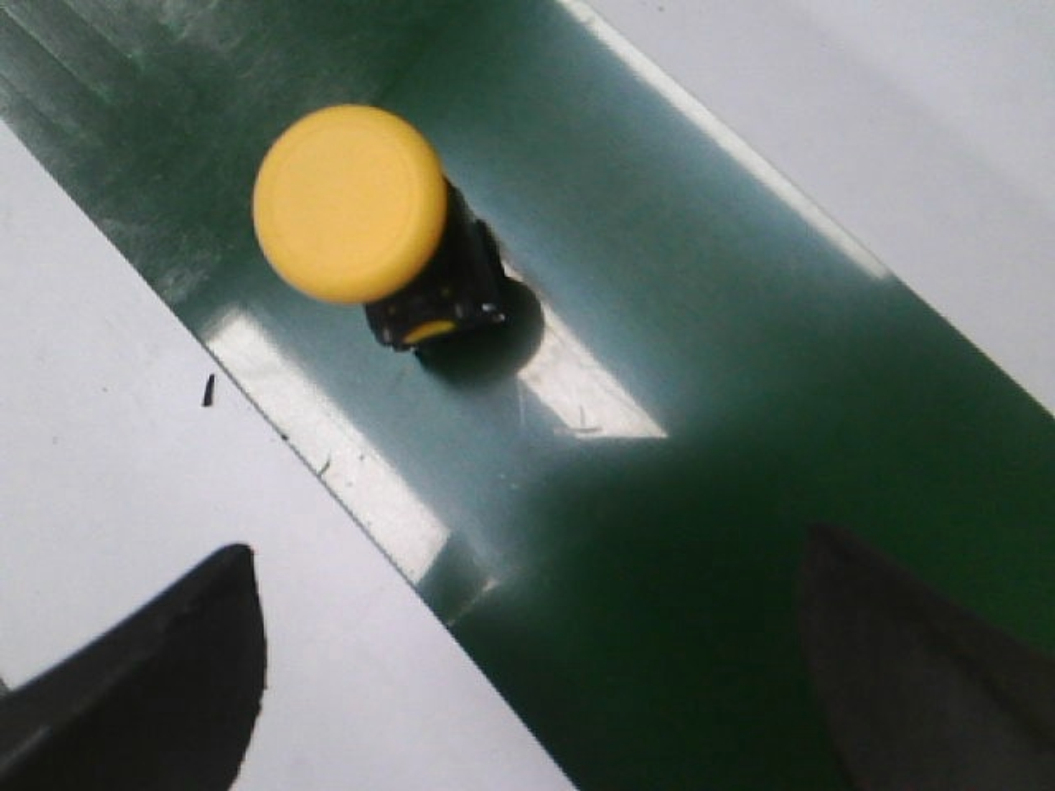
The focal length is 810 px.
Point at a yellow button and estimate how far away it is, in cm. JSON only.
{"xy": [350, 196], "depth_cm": 14.3}
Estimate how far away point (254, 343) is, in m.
0.23
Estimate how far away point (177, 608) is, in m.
0.09
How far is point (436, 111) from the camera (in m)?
0.23
